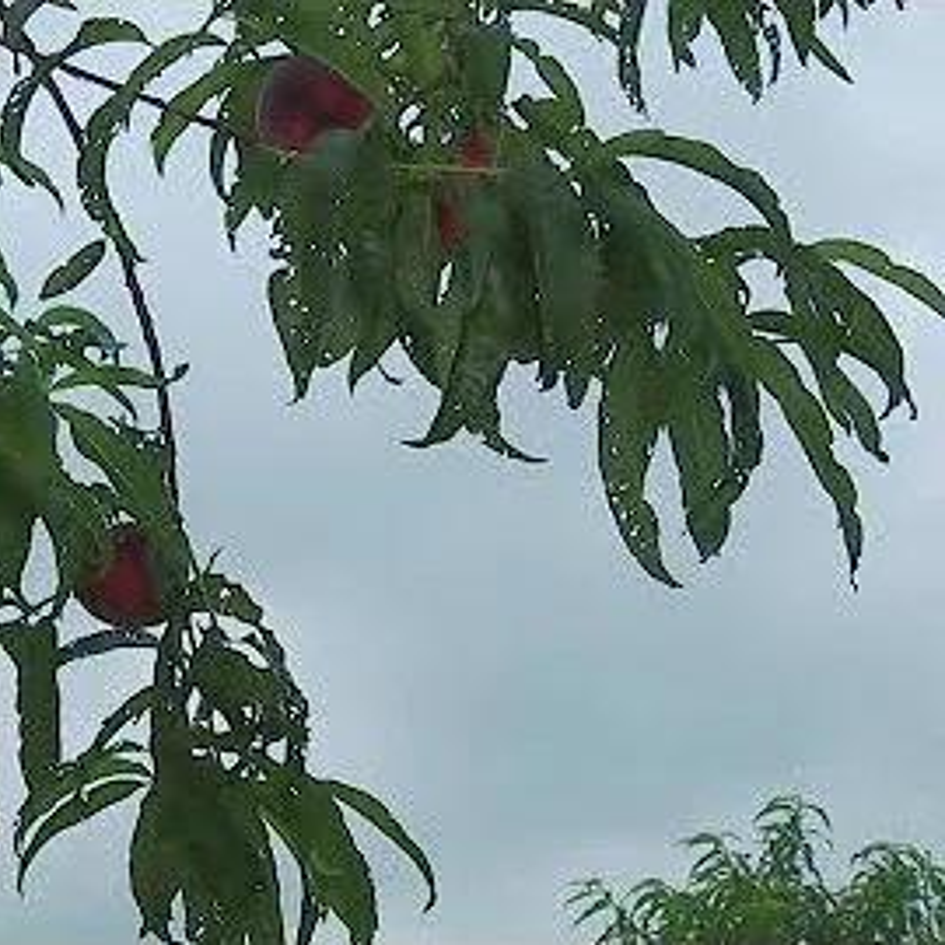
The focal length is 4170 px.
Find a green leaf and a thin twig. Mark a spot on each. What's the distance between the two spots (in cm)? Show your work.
Green leaf: pixel (631, 449), depth ≈ 202.7 cm
Thin twig: pixel (103, 82), depth ≈ 210.3 cm
Difference across the image ≈ 31.7 cm
Depth difference = 210.3 - 202.7 = 7.6 cm
Distance = √(difference across the image² + depth difference²) = √(31.7² + 7.6²) = 32.6 cm
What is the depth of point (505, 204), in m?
1.972
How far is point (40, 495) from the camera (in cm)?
183.4
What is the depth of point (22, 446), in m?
1.840
